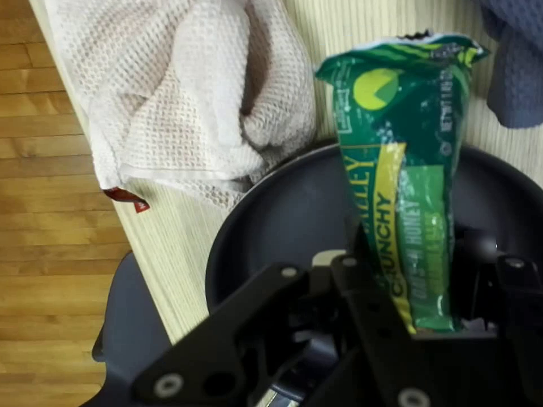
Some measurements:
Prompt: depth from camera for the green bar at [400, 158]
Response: 12.0 centimeters

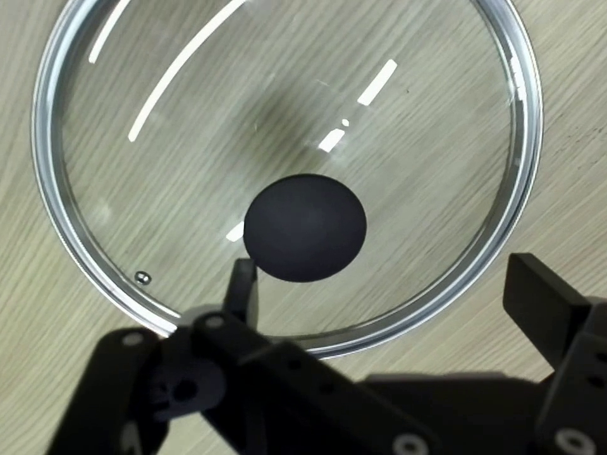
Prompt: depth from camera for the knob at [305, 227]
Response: 21.2 centimeters

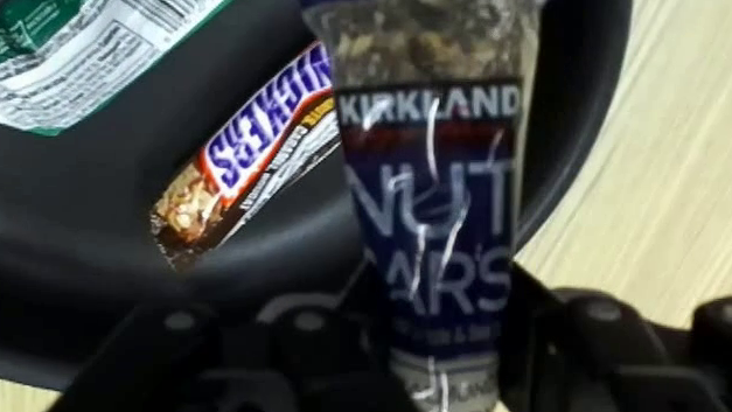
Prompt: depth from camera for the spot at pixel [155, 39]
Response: 26.2 centimeters

